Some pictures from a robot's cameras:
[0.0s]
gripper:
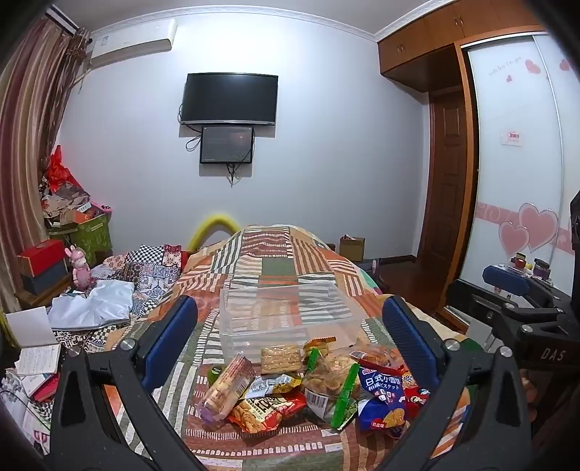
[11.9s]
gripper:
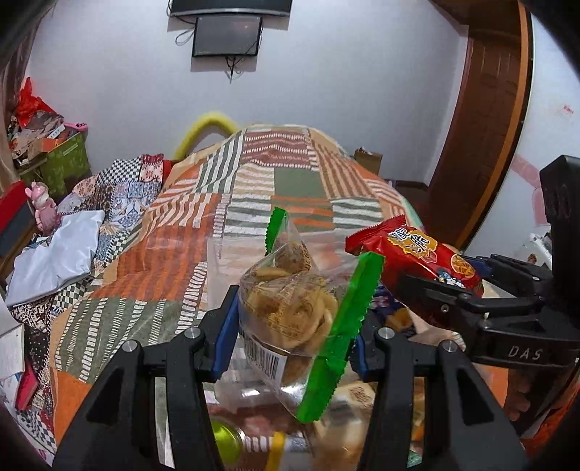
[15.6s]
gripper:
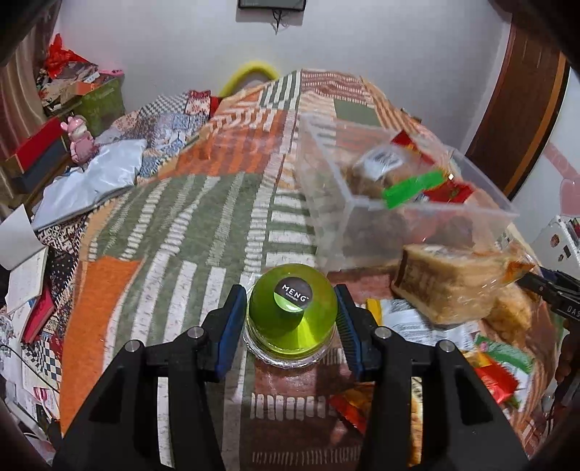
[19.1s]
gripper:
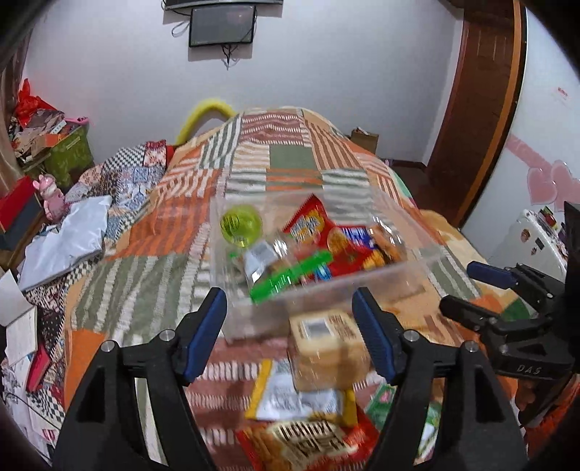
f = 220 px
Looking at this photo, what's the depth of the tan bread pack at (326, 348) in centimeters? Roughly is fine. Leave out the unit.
13
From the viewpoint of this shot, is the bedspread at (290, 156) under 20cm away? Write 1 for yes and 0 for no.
0
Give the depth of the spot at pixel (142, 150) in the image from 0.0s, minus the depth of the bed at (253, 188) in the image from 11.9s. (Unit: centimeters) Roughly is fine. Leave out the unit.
94
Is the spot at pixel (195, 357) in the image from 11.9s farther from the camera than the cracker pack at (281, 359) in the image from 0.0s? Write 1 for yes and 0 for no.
0
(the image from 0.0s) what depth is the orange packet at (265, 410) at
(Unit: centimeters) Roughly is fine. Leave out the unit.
20
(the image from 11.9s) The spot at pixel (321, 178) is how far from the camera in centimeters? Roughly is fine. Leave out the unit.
50
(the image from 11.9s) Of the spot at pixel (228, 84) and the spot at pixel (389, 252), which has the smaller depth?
spot at pixel (389, 252)
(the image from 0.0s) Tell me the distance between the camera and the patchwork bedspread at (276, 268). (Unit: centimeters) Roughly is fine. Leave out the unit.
71
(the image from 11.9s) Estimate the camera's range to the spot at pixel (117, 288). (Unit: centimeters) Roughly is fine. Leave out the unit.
22
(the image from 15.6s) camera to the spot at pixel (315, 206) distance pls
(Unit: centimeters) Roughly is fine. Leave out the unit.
20
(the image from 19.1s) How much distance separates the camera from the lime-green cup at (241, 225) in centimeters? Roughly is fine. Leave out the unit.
25
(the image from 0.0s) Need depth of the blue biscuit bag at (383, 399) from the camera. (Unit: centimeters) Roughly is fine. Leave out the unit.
17
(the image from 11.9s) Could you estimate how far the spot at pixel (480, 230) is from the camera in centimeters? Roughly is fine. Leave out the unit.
102
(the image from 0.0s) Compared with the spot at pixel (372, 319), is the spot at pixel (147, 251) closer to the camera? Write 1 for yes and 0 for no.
0
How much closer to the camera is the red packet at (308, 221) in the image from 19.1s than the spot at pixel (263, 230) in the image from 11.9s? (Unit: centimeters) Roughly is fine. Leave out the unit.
10
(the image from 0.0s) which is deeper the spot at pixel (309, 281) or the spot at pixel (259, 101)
spot at pixel (259, 101)
